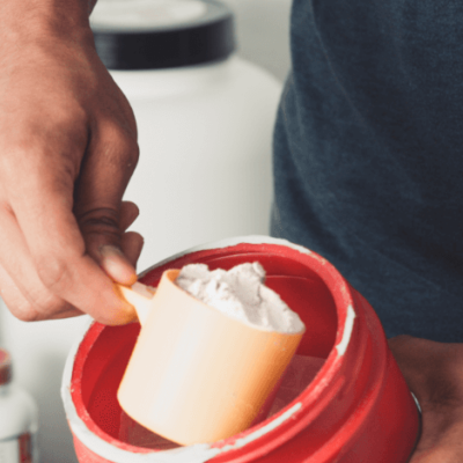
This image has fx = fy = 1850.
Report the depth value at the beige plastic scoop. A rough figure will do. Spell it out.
Seventy-one centimetres
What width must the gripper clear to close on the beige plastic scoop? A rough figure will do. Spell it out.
Five centimetres
